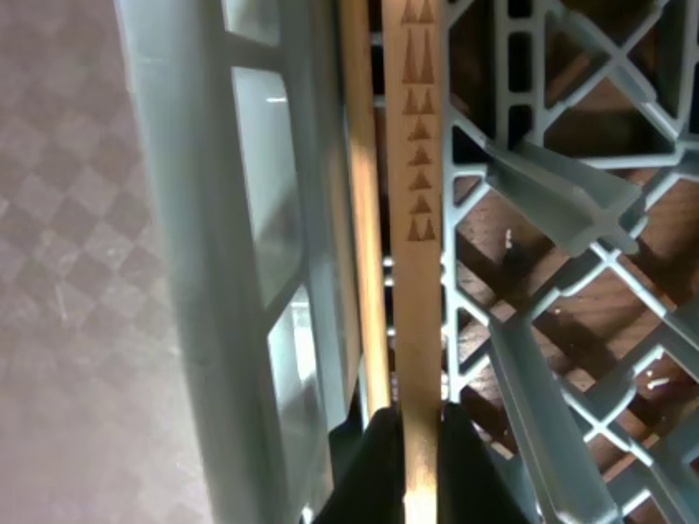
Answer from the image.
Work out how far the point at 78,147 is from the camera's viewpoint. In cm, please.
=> 17.1 cm
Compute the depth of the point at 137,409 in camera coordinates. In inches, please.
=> 7.8 in
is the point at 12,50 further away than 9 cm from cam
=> yes
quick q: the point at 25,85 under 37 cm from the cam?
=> yes
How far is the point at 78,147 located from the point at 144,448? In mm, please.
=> 107 mm
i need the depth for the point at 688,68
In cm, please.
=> 13.5 cm
